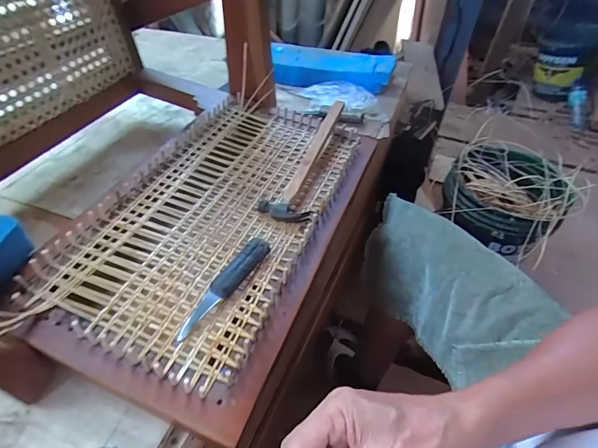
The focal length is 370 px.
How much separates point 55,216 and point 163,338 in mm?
328

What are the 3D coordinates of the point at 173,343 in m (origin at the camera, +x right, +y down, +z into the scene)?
(-0.124, 0.118, 0.363)

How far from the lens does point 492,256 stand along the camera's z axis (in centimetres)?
53.5

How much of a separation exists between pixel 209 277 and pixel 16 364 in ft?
0.618

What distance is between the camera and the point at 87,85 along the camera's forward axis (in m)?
0.619

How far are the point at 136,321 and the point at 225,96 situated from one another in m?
0.441

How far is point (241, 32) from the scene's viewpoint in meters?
0.588

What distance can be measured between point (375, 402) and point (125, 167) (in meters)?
0.585

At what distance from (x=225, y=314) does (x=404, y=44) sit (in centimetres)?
131.1

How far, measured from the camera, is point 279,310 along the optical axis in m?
0.398

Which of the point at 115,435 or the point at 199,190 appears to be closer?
the point at 115,435

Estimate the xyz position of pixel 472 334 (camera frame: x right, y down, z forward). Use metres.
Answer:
(0.236, 0.151, 0.496)

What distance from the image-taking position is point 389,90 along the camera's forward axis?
86.4 cm

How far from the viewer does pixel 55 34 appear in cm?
55.7

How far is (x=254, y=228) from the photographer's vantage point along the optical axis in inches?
18.56

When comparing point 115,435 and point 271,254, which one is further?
point 271,254

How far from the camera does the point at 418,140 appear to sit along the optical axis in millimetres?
1177

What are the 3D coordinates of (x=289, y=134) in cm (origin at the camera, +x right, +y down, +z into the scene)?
(-1.5, -15.1, 61.9)

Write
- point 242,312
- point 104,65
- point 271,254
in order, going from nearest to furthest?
point 242,312 < point 271,254 < point 104,65

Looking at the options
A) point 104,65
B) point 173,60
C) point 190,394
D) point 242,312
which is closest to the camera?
point 190,394

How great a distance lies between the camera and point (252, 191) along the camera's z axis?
0.516 metres

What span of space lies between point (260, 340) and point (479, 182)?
680mm

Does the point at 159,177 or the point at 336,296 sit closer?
the point at 159,177
